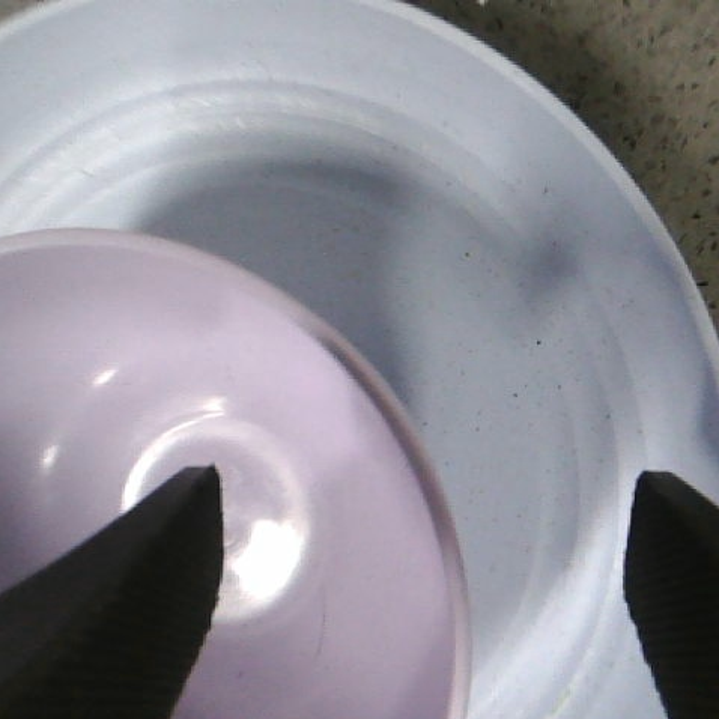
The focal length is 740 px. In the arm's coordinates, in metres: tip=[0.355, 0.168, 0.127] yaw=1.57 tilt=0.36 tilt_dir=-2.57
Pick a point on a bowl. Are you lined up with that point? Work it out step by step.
Bowl: pixel (119, 360)
Where the gripper would land: (432, 523)
Error right in the picture ~ -0.079 m
Error up in the picture ~ 0.021 m
Picture right, in the arm's axes = (cos(yaw), sin(yaw)) = (cos(1.57), sin(1.57)) = (0.001, 1.000)
Picture up, in the arm's axes = (-sin(yaw), cos(yaw)) = (-1.000, 0.001)
Move = error right * picture right + error up * picture up = -0.079 * (0.001, 1.000) + 0.021 * (-1.000, 0.001) = (-0.021, -0.079) m
New position = tip + move = (0.355, 0.168) + (-0.021, -0.079) = (0.334, 0.089) m
Length of the move = sqrt((-0.021)**2 + (-0.079)**2) = 0.082 m
Lined up (within 0.02 m)? 0.082 >= 0.02, so no
